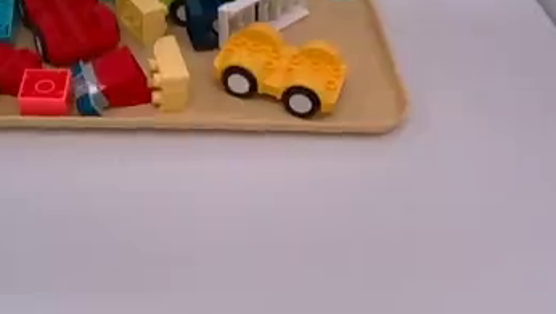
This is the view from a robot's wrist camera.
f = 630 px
Input: From the camera's view, which of the two is not the leftmost: the black-and-white wheel near (301,100) or the red block near (44,90)?
(A) the red block
(B) the black-and-white wheel
Output: (B) the black-and-white wheel
Input: Which has fewer pixel columns between it and the image's right edge: the red block near (44,90) or the black-and-white wheel near (301,100)?
(A) the red block
(B) the black-and-white wheel
Output: (B) the black-and-white wheel
